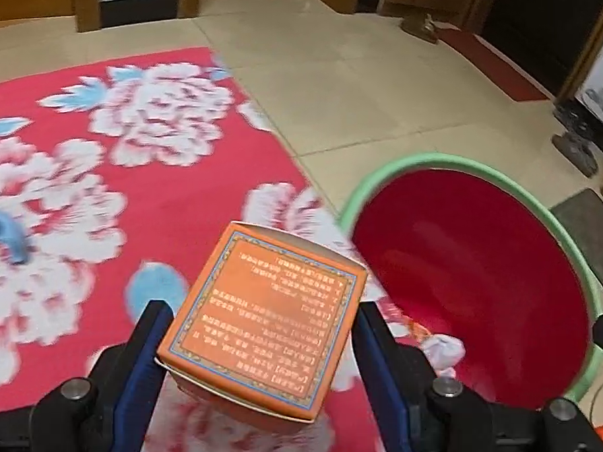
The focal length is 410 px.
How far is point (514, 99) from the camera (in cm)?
175.0
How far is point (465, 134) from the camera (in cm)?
139.3
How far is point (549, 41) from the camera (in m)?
1.88
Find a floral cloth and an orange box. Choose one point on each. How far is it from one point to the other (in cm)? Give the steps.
Floral cloth: pixel (123, 166), depth ≈ 25.3 cm
Orange box: pixel (258, 333), depth ≈ 9.9 cm
Gap across the image ≈ 10.8 cm
Depth gap = 25.3 - 9.9 = 15.4 cm
Distance = √(gap across the image² + depth gap²) = √(10.8² + 15.4²) = 18.8 cm
